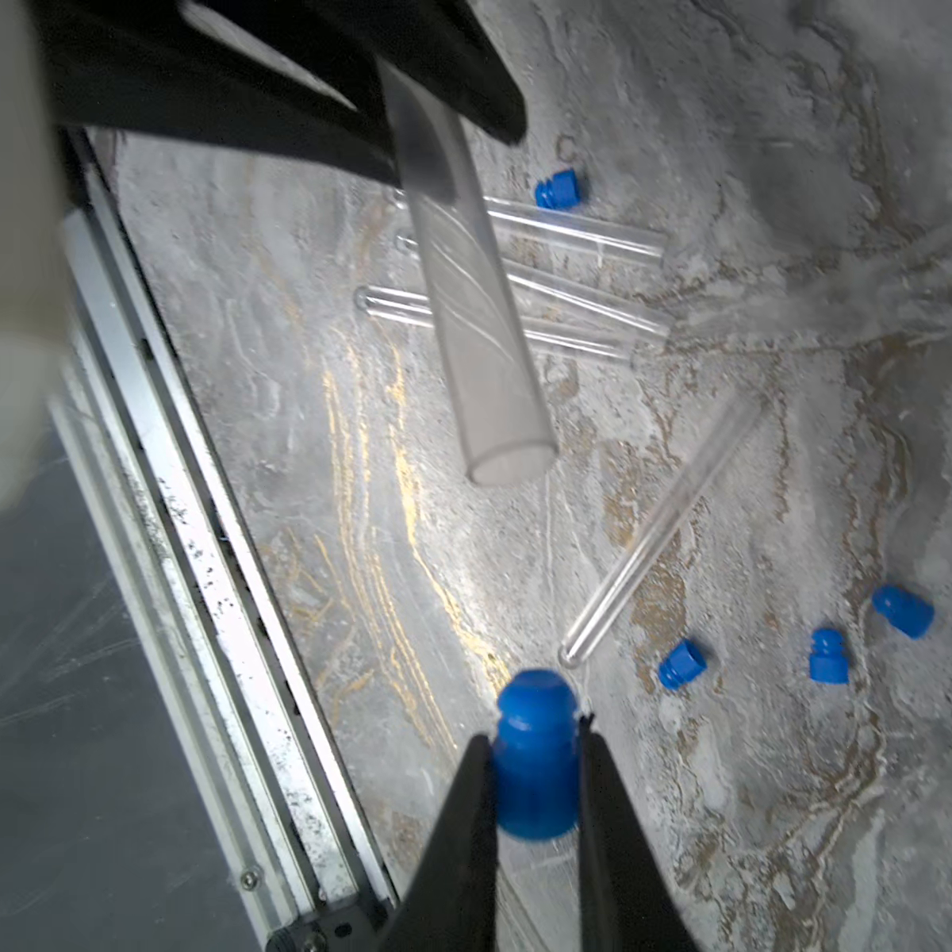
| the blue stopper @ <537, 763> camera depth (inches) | 3.3 |
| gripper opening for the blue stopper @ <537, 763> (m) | 0.014 |
